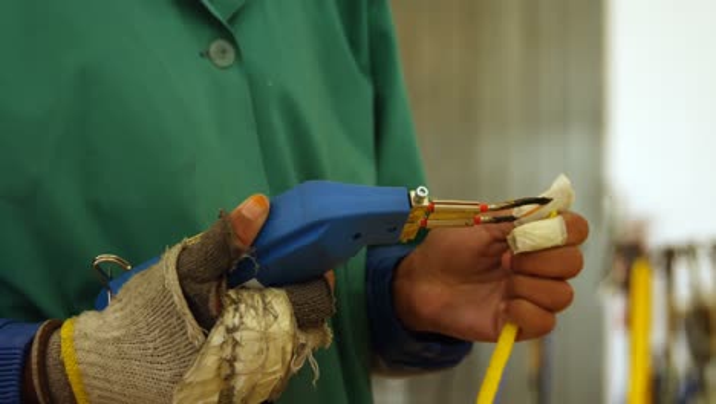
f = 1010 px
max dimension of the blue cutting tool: 26.0 centimeters.
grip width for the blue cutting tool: 4.6 centimeters.
